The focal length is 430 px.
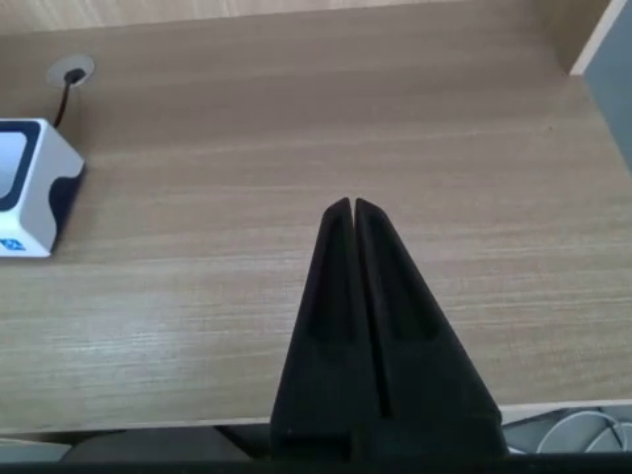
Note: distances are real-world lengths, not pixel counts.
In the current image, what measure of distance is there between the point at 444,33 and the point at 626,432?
0.982m

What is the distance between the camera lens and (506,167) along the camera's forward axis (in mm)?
400

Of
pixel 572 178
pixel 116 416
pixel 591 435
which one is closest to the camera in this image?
pixel 116 416

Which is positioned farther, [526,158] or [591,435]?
[591,435]

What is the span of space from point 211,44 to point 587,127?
0.413 metres

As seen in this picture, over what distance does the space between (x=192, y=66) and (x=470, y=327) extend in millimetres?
395

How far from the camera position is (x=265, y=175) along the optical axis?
40.5cm

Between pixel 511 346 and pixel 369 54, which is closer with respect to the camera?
pixel 511 346

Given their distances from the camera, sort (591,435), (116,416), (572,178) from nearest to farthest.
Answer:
1. (116,416)
2. (572,178)
3. (591,435)

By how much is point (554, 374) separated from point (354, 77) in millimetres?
338

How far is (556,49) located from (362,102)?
8.81 inches

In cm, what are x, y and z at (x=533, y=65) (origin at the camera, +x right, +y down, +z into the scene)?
(23.5, -18.5, 45.9)

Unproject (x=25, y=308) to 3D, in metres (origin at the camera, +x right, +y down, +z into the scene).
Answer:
(-0.241, 0.060, 0.354)

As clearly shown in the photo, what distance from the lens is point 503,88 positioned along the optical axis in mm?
444

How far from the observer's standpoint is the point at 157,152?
1.391ft

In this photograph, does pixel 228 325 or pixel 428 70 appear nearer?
pixel 228 325

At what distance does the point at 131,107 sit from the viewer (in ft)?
1.489

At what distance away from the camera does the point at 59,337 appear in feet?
1.120

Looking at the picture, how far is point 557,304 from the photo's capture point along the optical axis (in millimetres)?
343

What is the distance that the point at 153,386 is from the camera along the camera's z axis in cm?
32.3

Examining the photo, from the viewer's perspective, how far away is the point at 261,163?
0.412 meters

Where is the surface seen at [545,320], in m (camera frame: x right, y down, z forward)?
(0.181, 0.066, 0.338)

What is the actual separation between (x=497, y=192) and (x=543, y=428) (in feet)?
2.698
